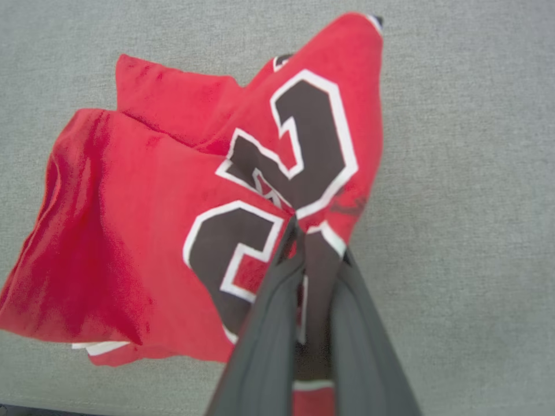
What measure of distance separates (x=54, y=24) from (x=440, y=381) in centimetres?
41.0

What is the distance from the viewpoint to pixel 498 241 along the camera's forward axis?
0.528ft

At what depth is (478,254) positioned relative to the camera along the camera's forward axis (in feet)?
0.531

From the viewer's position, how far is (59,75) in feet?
0.788

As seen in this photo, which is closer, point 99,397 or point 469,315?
point 469,315

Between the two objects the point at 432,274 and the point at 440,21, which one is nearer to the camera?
the point at 432,274

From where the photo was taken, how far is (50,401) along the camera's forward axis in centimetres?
20.8

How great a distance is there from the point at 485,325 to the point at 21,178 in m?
0.341

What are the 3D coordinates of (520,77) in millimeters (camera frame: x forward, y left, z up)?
(174, -169, 92)

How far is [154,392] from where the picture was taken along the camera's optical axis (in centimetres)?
19.2

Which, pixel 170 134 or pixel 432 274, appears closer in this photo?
pixel 432 274

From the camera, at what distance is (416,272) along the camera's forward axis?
16.8cm

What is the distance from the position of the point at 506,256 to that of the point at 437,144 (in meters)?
0.083

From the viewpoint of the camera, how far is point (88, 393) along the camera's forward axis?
20.2 cm

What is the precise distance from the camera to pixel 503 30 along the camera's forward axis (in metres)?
0.182

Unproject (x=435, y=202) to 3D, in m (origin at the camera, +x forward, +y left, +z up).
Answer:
(0.171, -0.101, 0.004)

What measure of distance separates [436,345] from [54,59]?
360mm
